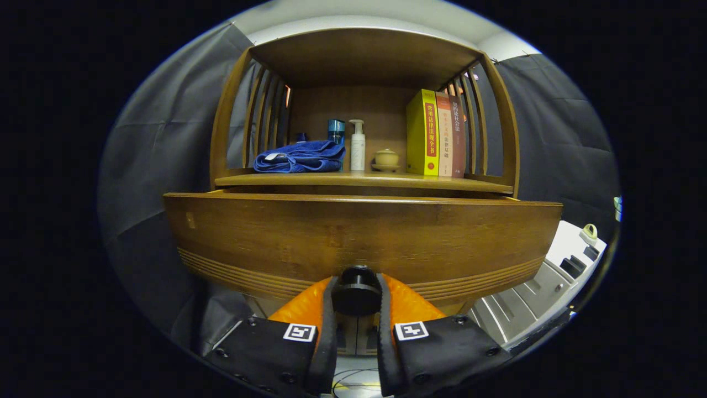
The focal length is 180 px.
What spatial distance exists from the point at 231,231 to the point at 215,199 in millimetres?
40

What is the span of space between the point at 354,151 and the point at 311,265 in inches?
18.23

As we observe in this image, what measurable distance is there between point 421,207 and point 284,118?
0.602m

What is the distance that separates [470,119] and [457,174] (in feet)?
0.589

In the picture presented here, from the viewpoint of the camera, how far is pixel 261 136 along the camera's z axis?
0.420 meters

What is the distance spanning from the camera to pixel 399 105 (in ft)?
1.763

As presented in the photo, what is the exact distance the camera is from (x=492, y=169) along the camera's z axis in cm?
86.3

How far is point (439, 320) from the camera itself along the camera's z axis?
0.063 meters

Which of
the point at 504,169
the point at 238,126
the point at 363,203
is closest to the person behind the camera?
the point at 363,203

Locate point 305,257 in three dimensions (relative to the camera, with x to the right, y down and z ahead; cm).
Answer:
(-4.4, 4.9, 14.2)

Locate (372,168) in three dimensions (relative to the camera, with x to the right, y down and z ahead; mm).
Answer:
(47, -137, 566)

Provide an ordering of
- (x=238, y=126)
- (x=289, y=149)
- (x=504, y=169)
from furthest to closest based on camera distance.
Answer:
(x=238, y=126), (x=289, y=149), (x=504, y=169)

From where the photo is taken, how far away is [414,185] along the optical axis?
0.776 feet

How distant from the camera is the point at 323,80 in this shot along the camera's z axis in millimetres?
476

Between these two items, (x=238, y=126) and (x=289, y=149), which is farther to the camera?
(x=238, y=126)

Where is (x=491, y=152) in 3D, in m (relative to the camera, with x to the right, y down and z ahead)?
(0.828, -0.379, 0.846)

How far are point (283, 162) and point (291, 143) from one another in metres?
0.283

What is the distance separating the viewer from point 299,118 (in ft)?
1.826

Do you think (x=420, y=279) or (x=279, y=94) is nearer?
(x=420, y=279)

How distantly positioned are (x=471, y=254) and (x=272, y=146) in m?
0.560

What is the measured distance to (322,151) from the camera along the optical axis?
1.247 feet

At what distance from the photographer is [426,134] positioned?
0.403m

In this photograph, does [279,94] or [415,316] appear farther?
[279,94]
